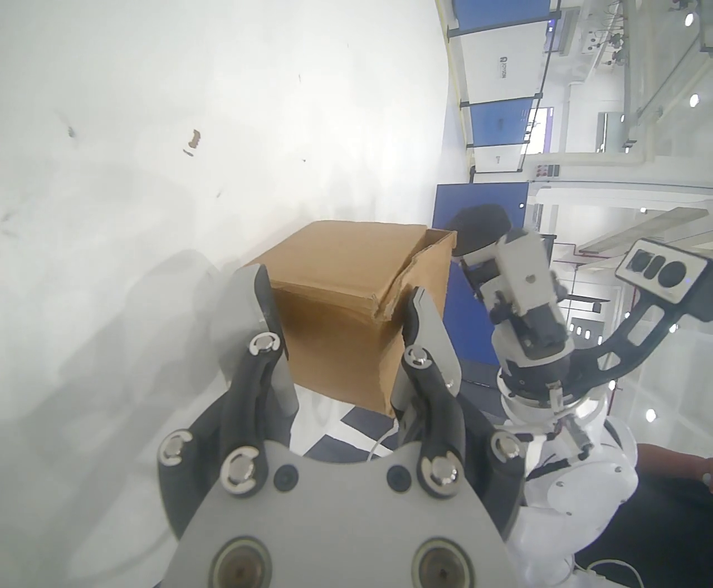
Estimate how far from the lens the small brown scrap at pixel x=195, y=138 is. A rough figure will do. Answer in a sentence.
Relative to the camera, the small brown scrap at pixel x=195, y=138 sits at a depth of 0.11 meters.
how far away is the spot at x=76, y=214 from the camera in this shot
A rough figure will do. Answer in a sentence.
Measured from the camera, the spot at x=76, y=214 is 0.08 meters away.
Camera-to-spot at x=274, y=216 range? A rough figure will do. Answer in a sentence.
Looking through the camera, the spot at x=274, y=216 is about 0.16 meters away.
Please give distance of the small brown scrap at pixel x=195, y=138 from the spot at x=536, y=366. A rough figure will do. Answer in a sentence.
As the crow flies, the small brown scrap at pixel x=195, y=138 to the spot at x=536, y=366 is 0.25 meters.
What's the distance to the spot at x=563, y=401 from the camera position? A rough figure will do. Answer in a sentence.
The range from the camera to the spot at x=563, y=401 is 0.19 meters.
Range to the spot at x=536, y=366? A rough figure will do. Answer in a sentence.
The camera is separated from the spot at x=536, y=366 by 0.19 meters.
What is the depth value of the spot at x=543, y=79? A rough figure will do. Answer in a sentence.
Looking through the camera, the spot at x=543, y=79 is about 3.28 meters away.
